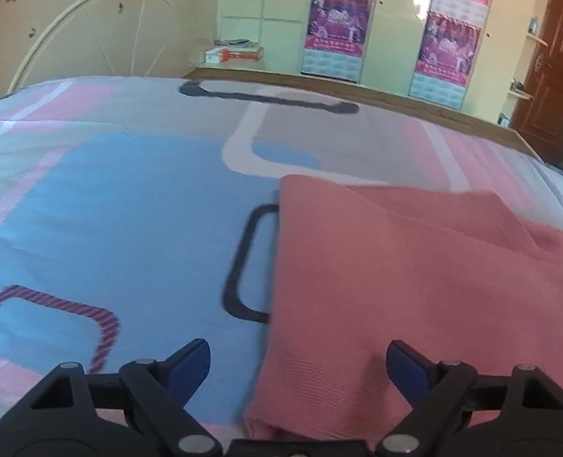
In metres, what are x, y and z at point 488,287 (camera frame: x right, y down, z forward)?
(0.145, 0.038, 0.207)

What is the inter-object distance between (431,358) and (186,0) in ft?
6.296

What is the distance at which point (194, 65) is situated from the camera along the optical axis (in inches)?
70.76

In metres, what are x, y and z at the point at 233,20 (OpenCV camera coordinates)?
(-0.331, -1.408, 2.000)

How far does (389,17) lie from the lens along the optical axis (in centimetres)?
184.2

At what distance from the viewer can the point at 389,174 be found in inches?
12.44

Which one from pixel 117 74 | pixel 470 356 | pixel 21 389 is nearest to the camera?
pixel 21 389

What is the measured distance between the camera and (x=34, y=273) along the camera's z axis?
18.9cm

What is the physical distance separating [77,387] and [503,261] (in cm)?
27.5

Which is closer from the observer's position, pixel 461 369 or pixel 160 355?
pixel 461 369

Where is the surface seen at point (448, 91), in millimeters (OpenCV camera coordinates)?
(1136, -986, 2069)

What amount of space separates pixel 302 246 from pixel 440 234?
0.360ft

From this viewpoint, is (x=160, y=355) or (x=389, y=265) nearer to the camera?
(x=160, y=355)

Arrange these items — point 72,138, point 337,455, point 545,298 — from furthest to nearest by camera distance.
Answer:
point 72,138 > point 545,298 > point 337,455

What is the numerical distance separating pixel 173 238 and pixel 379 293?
0.459ft

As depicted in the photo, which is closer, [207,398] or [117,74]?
[207,398]

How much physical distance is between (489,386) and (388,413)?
0.247 ft

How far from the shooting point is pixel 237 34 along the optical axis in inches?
81.14

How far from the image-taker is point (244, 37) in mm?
2069

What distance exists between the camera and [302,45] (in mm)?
2060

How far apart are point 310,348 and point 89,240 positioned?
168 mm

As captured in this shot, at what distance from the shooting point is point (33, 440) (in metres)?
0.047

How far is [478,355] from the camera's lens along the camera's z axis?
0.166m
